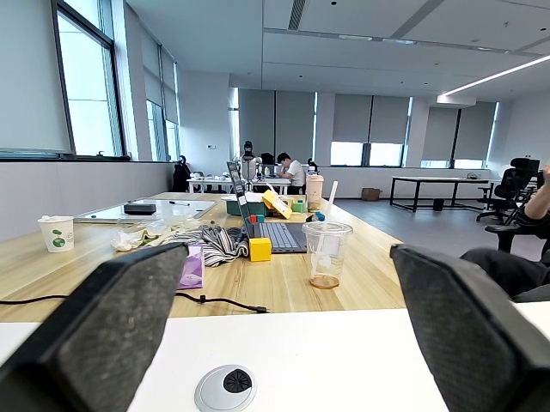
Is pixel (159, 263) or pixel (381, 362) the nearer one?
pixel (159, 263)

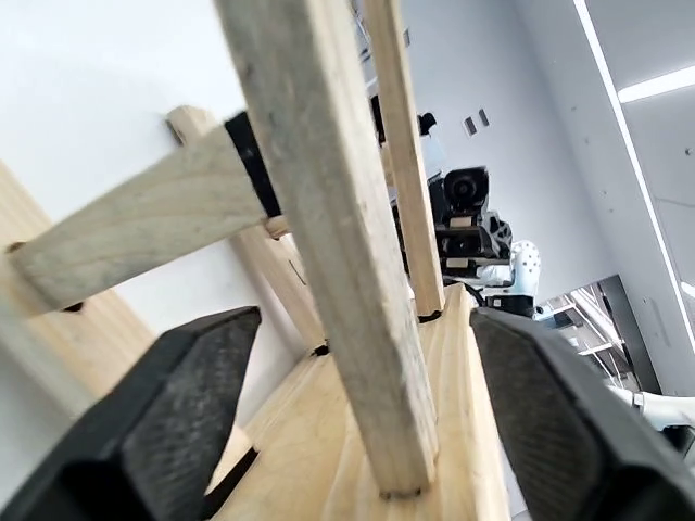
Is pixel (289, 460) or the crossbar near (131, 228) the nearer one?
the crossbar near (131, 228)

